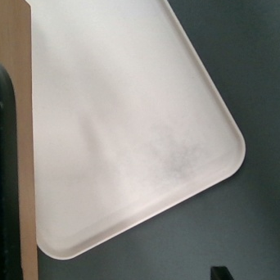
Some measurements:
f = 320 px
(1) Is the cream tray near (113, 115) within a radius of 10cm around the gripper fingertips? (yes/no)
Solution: no
